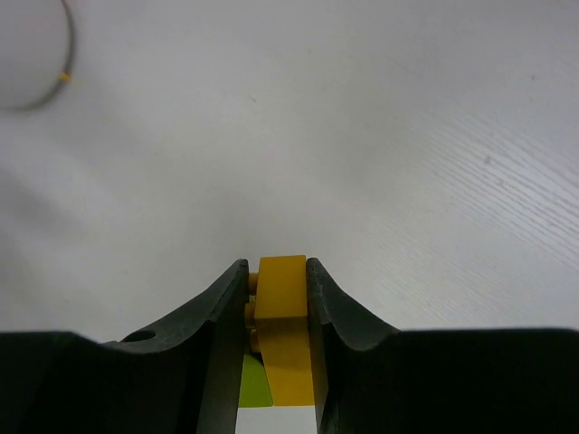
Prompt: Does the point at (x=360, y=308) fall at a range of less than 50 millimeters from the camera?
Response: No.

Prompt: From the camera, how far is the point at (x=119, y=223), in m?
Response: Roughly 0.370 meters.

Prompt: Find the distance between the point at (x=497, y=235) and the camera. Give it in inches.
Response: That's 10.7 inches.

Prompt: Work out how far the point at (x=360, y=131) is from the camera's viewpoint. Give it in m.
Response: I'd say 0.295 meters.

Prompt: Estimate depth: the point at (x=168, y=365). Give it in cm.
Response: Close to 4.9 centimeters.

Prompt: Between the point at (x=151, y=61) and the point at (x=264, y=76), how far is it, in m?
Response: ~0.120 meters

